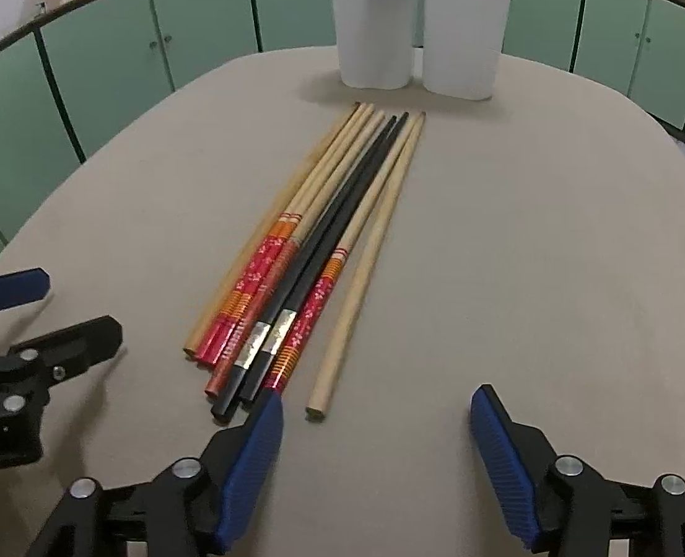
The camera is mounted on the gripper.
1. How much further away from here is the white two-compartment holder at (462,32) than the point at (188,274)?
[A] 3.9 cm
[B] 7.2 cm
[B] 7.2 cm
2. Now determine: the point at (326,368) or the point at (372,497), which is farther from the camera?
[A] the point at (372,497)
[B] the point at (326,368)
[B] the point at (326,368)
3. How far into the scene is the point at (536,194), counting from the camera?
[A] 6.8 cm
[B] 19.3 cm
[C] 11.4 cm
[B] 19.3 cm
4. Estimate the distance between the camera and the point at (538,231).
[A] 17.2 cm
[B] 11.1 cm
[A] 17.2 cm
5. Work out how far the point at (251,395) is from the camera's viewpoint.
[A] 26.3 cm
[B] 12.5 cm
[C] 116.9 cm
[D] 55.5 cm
[B] 12.5 cm
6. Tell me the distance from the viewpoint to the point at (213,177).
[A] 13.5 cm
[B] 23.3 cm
[B] 23.3 cm
